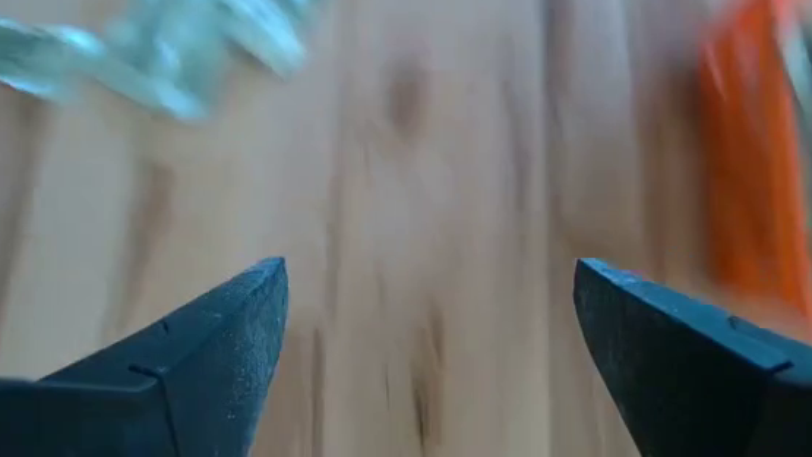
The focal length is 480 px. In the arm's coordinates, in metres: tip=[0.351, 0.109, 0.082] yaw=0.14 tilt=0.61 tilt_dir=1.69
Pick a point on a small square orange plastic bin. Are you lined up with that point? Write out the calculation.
Small square orange plastic bin: pixel (762, 268)
Where the gripper would land if lowered vertically: (413, 294)
Offset right in the image: about 0.133 m
Offset up in the image: about 0.008 m
Image right, in the arm's axes = (cos(yaw), sin(yaw)) = (cos(0.14), sin(0.14)) = (0.990, 0.140)
Image up, in the arm's axes = (-sin(yaw), cos(yaw)) = (-0.140, 0.990)
Move = offset right * image right + offset up * image up = 0.133 * (0.990, 0.140) + 0.008 * (-0.140, 0.990) = (0.131, 0.027) m
Goal = tip + move = (0.351, 0.109) + (0.131, 0.027) = (0.482, 0.136) m
Length of the move = sqrt(0.131^2 + 0.027^2) = 0.134 m
Lined up (within 0.02 m)? 0.134 >= 0.02, so no
